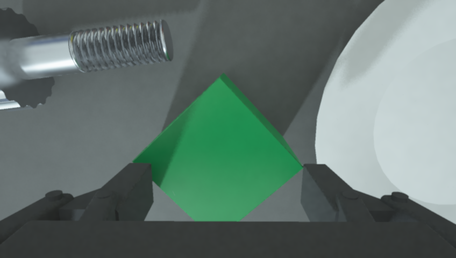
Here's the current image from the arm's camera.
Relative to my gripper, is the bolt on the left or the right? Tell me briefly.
Left.
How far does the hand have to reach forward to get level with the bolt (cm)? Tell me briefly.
About 2.1 cm.
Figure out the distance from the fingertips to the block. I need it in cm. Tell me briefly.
Looks like 1.2 cm.
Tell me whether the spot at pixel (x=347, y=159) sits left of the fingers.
no
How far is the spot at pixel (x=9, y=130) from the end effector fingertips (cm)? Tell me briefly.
My estimate: 14.3 cm.
